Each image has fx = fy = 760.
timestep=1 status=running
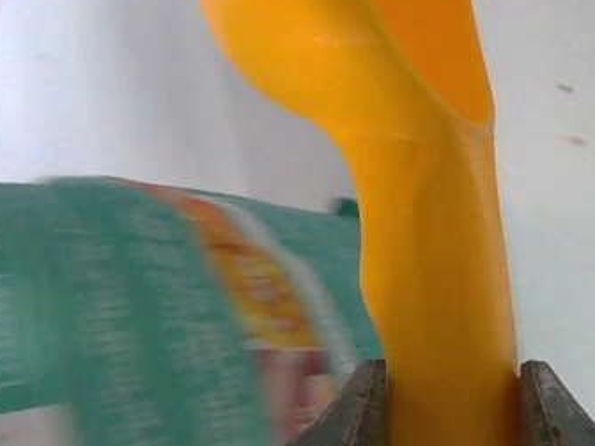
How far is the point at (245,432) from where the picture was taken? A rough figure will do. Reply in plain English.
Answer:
Its depth is about 0.23 m.
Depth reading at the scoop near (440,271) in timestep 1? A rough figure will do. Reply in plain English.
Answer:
Around 0.12 m.
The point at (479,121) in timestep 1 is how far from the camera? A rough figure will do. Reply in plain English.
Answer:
The camera is 0.13 m from the point at (479,121) in timestep 1.
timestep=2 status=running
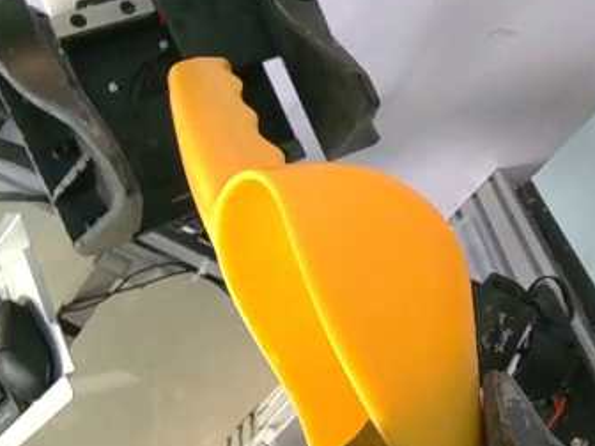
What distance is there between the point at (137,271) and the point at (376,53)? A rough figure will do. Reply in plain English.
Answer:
Approximately 0.34 m.
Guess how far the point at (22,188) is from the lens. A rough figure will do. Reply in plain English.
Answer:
Roughly 0.87 m.
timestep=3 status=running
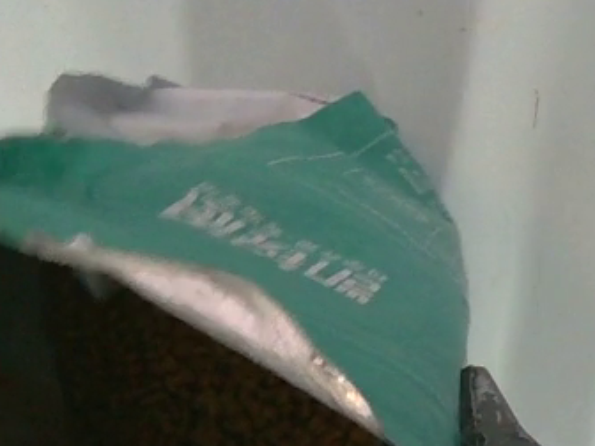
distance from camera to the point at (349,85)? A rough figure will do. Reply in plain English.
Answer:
The point at (349,85) sits about 0.48 m away.
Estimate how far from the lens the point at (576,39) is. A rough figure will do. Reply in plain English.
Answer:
Approximately 0.48 m.
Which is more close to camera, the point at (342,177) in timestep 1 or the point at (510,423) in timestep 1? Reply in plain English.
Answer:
That's the point at (510,423) in timestep 1.
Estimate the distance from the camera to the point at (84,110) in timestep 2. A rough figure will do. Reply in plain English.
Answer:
The point at (84,110) in timestep 2 sits about 0.27 m away.
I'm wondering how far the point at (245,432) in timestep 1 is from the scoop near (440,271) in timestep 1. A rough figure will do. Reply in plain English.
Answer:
Approximately 0.13 m.
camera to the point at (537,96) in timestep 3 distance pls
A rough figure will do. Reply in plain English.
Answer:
0.48 m.
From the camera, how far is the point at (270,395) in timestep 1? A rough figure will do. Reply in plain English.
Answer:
About 0.24 m.
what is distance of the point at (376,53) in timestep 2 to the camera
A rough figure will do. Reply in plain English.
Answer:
It's 0.82 m away.
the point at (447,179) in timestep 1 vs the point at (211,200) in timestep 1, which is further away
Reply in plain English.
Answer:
The point at (211,200) in timestep 1, by depth.
